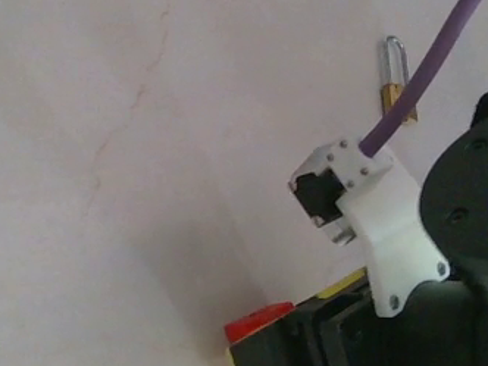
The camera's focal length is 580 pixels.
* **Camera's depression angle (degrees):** 52 deg
